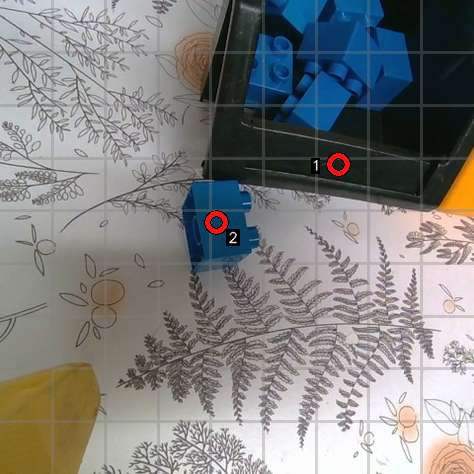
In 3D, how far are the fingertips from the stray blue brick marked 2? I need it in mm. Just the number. 75
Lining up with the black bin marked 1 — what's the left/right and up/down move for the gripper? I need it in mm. 23 right, 26 up
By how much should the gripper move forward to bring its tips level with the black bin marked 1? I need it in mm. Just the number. 99
